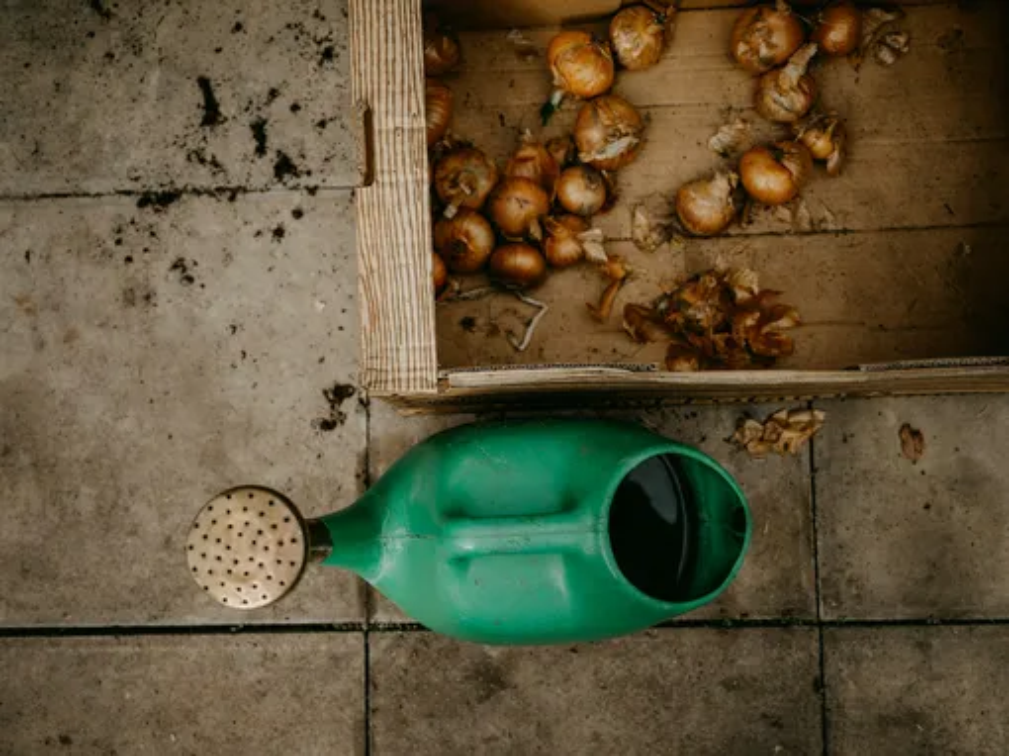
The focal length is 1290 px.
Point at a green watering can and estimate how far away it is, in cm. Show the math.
Pixel: (503, 535)
Edges: (186, 547), (748, 523)
Size in the image = √((748 - 186)² + (547 - 523)²) = 563 px
Physical size ≈ 46.1 cm
Depth = focal length × physical size / size in the image = 1290 × 46.1 / 563 = 105.6 cm
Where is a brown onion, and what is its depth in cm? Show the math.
Pixel: (788, 90)
Edges: (768, 119), (816, 46)
Size in the image = √((816 - 768)² + (119 - 46)²) = 87 px
Physical size ≈ 8.6 cm
Depth = focal length × physical size / size in the image = 1290 × 8.6 / 87 = 127.5 cm
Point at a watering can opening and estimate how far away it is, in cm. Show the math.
Pixel: (677, 527)
Edges: (667, 454), (687, 602)
Size in the image = √((687 - 667)² + (602 - 454)²) = 149 px
Physical size ≈ 12.7 cm
Depth = focal length × physical size / size in the image = 1290 × 12.7 / 149 = 110.0 cm
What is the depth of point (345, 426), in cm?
136.2
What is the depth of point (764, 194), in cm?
127.6
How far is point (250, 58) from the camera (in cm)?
138.8
